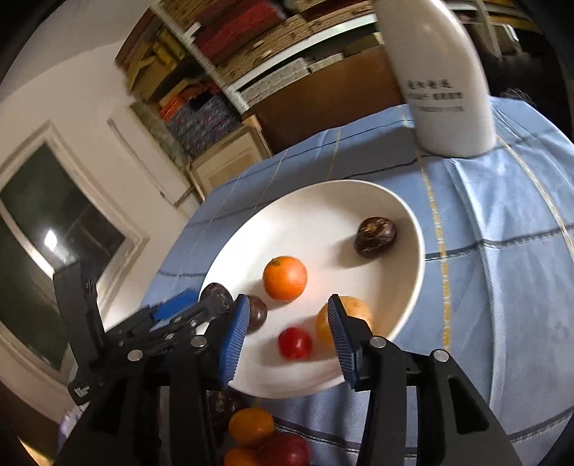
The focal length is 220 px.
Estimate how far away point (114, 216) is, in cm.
105.0
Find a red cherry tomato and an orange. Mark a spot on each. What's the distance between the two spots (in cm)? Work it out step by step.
Red cherry tomato: pixel (296, 343), depth ≈ 15.6 cm
Orange: pixel (286, 272), depth ≈ 20.2 cm
Offset across the image ≈ 5.1 cm
Depth offset = 20.2 - 15.6 = 4.6 cm
Total distance = √(offset across the image² + depth offset²) = √(5.1² + 4.6²) = 6.9 cm
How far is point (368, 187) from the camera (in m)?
0.229
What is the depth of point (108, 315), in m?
0.875
